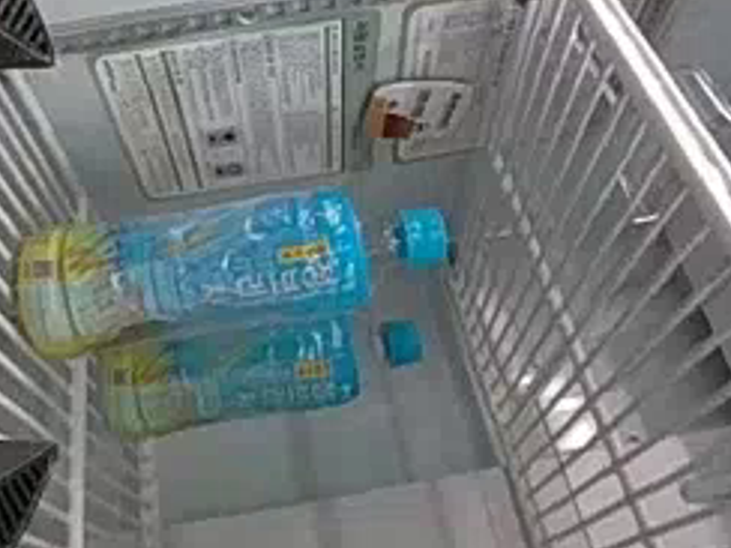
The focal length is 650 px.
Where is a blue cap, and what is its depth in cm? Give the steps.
Position in the image: (420, 226)
Endpoints: (419, 212), (426, 268)
Span in the image = sqrt((426 - 419)^2 + (268 - 212)^2) = 56 px
True span: about 2.9 cm
Depth = focal length * true span / span in the image = 650 * 2.9 / 56 = 33.7 cm
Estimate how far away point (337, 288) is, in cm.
30.9
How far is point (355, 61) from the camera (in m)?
0.39
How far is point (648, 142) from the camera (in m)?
0.27
